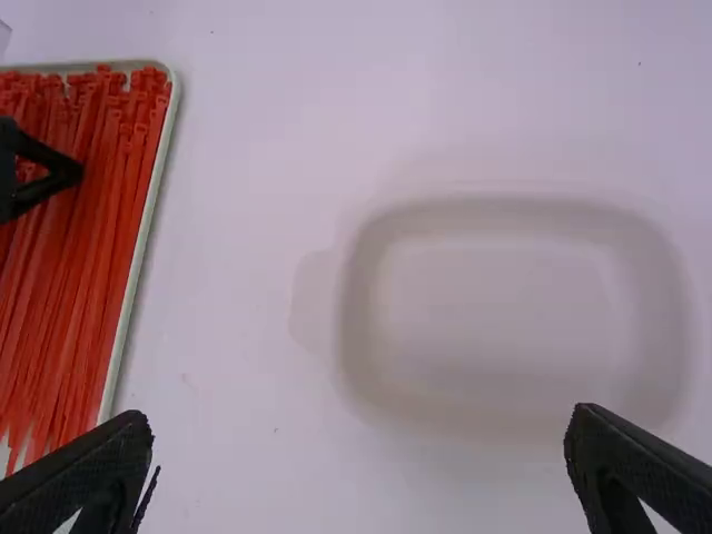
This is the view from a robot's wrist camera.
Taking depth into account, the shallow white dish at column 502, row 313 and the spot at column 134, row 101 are 33 centimetres apart.
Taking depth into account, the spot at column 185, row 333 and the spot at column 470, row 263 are 21 centimetres apart.
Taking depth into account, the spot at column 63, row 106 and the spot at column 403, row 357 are 36 centimetres apart.
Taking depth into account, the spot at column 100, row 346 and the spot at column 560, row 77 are 38 centimetres apart.
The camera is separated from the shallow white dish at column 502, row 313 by 27 centimetres.
